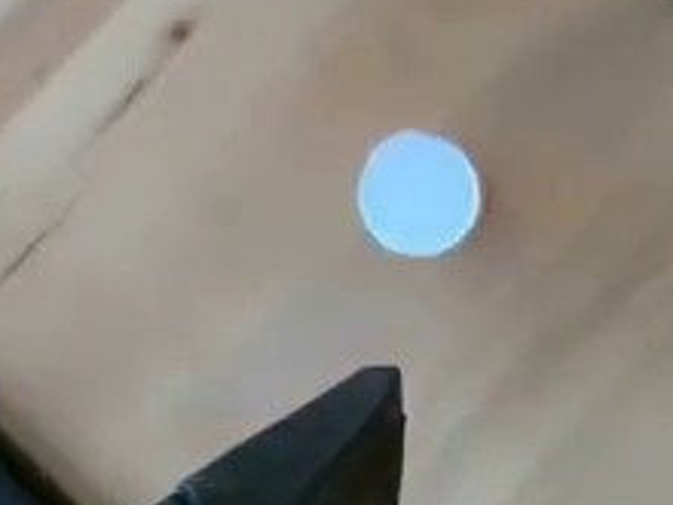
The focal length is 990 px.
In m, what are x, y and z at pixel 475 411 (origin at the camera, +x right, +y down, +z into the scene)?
(0.039, 0.044, 0.276)

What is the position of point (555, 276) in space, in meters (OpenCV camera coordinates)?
(0.061, 0.007, 0.270)

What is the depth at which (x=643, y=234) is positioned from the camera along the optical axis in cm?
26.4

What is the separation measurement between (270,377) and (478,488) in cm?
6.6

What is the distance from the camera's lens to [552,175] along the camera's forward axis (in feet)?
0.883

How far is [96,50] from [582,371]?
0.536ft

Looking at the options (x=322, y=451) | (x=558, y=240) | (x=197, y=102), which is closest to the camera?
(x=322, y=451)

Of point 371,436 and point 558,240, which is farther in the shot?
point 558,240

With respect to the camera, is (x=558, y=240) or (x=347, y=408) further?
(x=558, y=240)

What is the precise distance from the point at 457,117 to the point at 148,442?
0.414 feet

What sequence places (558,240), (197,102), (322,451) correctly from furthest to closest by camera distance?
(197,102)
(558,240)
(322,451)

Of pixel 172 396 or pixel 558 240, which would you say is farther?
pixel 172 396

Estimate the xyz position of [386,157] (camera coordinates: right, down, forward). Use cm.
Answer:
(1.2, -2.0, 21.7)

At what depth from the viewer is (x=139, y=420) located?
0.972 ft

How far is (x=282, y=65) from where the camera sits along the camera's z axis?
285mm

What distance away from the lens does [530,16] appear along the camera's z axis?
26.9 centimetres

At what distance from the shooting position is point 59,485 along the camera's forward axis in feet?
0.986

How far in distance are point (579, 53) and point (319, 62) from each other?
0.072 m

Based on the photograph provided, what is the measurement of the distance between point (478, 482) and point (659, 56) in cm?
12.9

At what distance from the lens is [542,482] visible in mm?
272

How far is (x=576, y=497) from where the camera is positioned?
270 millimetres

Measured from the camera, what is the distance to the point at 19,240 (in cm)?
30.2

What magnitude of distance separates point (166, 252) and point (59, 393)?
0.050 meters
